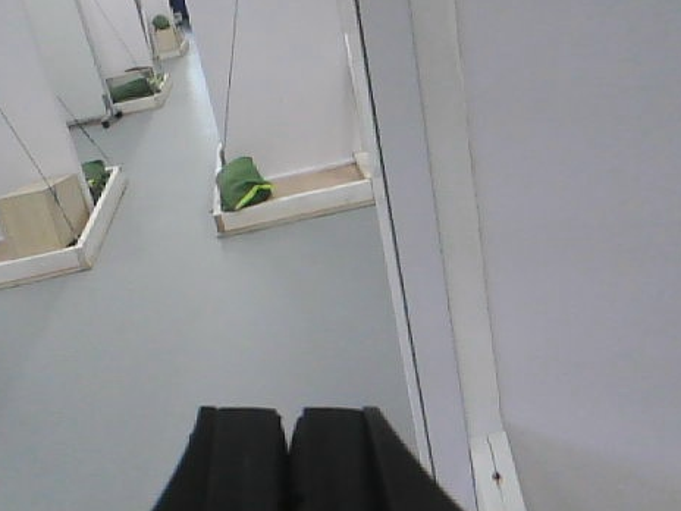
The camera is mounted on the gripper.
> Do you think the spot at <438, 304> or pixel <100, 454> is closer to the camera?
the spot at <438, 304>
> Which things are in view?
Gripper fingers, white panels, white-edged trays, green bundles, wooden boxes, thin cords, grey floor
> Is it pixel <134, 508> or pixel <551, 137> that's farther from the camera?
pixel <134, 508>
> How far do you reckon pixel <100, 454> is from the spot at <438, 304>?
1347 millimeters
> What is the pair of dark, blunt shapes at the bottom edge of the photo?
They appear to be the fingers of the gripper.
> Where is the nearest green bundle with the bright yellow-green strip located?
It is at the left end of a shallow, white-edged wooden tray on the floor.
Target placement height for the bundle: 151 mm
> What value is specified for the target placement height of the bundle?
151 mm
